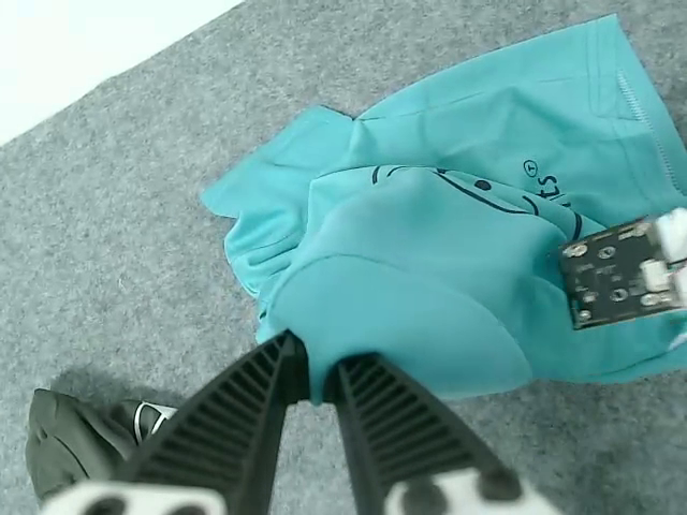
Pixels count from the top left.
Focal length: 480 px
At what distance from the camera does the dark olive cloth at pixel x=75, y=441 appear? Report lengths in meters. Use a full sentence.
The dark olive cloth at pixel x=75, y=441 has a depth from the camera of 0.309 m.

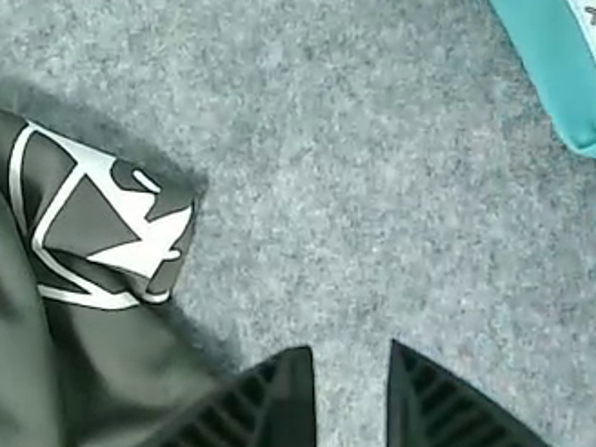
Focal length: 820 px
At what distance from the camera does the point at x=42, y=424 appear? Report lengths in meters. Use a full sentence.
The point at x=42, y=424 has a depth from the camera of 0.233 m.

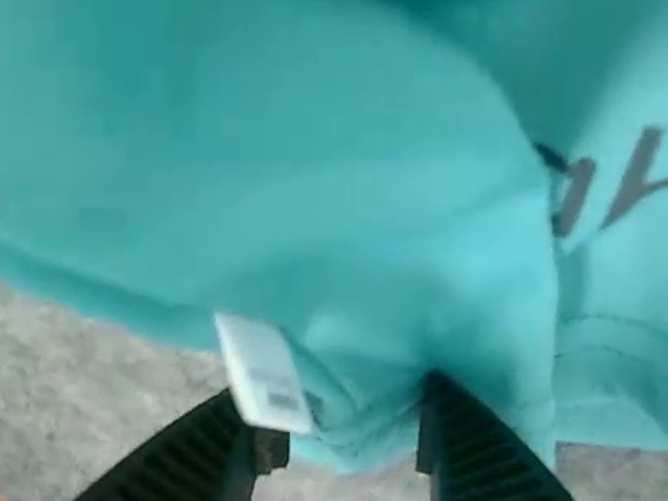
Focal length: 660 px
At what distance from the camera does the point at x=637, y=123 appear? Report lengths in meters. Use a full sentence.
The point at x=637, y=123 has a depth from the camera of 0.093 m.

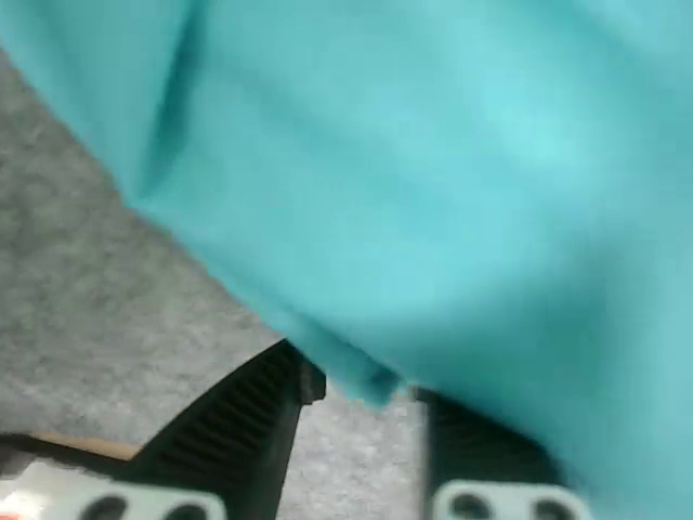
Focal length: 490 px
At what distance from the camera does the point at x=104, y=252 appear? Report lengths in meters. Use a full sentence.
The point at x=104, y=252 has a depth from the camera of 0.125 m.

